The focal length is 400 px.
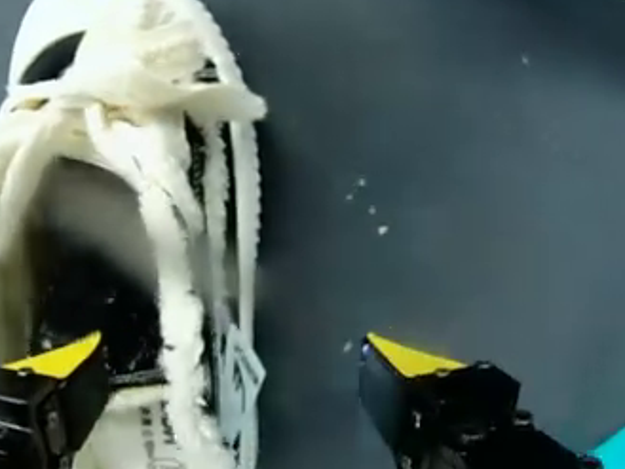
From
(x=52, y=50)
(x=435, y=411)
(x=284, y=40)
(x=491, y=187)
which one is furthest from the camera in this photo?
(x=491, y=187)

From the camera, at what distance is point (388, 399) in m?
0.10

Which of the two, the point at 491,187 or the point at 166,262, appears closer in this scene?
the point at 166,262

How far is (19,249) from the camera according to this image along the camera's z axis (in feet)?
0.31

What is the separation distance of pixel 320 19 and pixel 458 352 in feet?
0.60

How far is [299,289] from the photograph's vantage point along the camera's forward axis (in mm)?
183

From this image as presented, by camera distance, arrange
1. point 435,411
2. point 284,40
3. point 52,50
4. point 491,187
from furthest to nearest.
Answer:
point 491,187 → point 284,40 → point 52,50 → point 435,411

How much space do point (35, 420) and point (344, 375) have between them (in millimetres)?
150

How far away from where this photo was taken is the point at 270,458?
18.8 cm

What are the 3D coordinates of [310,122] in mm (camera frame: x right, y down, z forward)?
(0, -50, 177)

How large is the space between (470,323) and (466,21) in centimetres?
16.0

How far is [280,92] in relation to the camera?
0.17 metres

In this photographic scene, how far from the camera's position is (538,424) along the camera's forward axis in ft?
0.71

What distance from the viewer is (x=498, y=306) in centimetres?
20.1

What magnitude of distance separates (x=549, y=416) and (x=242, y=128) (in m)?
0.26

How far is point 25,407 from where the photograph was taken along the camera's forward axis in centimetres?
6.0

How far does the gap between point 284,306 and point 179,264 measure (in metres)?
0.10

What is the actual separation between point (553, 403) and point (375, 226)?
7.21 inches

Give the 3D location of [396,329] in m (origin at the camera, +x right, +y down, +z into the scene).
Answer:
(0.042, 0.047, 0.192)

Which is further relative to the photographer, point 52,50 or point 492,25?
point 492,25

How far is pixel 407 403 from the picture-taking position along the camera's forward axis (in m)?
0.09

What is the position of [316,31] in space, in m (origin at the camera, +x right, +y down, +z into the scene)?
(0.005, -0.096, 0.175)

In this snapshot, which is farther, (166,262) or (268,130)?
(268,130)
